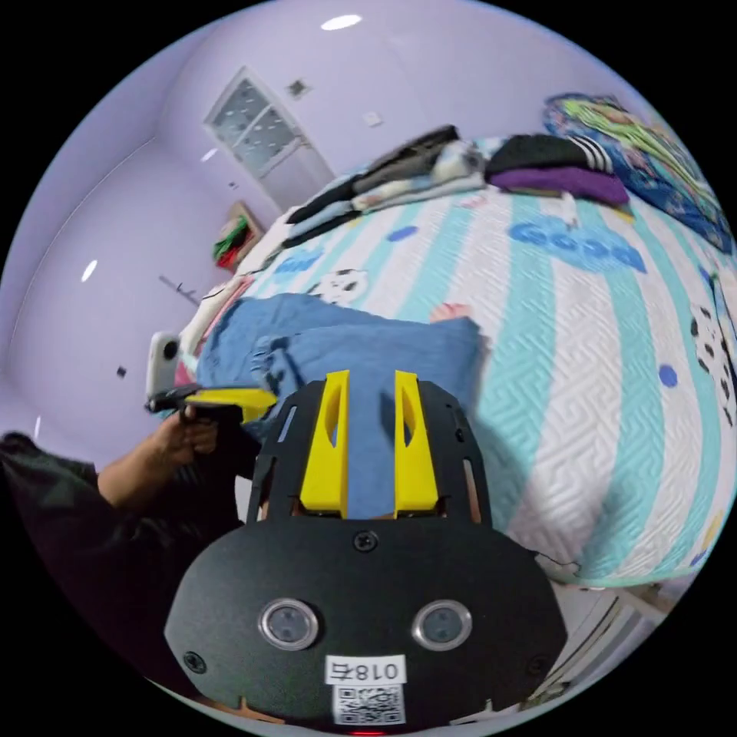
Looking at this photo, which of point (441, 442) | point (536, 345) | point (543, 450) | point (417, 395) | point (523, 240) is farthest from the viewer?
point (523, 240)

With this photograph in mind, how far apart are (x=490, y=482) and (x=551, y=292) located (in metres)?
0.209

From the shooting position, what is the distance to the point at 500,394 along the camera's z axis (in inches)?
6.43

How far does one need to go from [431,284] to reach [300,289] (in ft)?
0.992

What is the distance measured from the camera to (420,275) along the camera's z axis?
0.287 meters

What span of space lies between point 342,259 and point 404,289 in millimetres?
217

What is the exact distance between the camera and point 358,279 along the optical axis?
1.170ft

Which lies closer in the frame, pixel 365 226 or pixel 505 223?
pixel 505 223

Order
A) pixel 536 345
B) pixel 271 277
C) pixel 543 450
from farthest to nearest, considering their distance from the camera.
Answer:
pixel 271 277 → pixel 536 345 → pixel 543 450

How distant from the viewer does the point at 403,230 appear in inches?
14.87

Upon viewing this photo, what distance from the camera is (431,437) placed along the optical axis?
0.079 m

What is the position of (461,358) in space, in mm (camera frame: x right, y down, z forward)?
(83, -13, 178)

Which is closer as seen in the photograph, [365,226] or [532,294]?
[532,294]

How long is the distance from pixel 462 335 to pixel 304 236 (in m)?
0.687

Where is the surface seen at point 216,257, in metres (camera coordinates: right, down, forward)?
(-1.606, -1.252, 1.785)

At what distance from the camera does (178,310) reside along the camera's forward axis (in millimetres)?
1739

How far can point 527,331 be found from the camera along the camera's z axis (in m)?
0.174

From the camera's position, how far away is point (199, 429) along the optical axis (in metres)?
0.252

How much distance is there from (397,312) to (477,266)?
12.9 centimetres

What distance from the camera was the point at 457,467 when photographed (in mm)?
67

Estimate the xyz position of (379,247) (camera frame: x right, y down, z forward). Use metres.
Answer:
(0.027, -0.250, 0.384)

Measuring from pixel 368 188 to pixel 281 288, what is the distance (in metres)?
0.364

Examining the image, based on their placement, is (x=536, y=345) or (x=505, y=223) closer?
(x=536, y=345)
